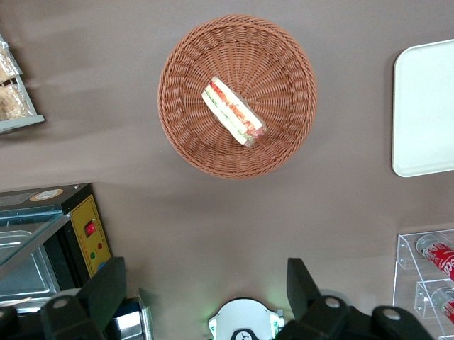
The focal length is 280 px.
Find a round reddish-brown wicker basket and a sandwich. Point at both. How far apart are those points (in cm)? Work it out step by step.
Round reddish-brown wicker basket: at (186, 85), depth ≈ 53.6 cm
Sandwich: at (233, 114), depth ≈ 47.1 cm
Difference in the image plane ≈ 11.6 cm
Depth difference = 53.6 − 47.1 = 6.5 cm
Total distance = √(difference in the image plane² + depth difference²) = √(11.6² + 6.5²) = 13.3 cm
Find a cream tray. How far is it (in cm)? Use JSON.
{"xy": [425, 106], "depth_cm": 55.7}
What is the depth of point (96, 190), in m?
0.63
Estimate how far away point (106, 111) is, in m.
0.57
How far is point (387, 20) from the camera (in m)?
0.51
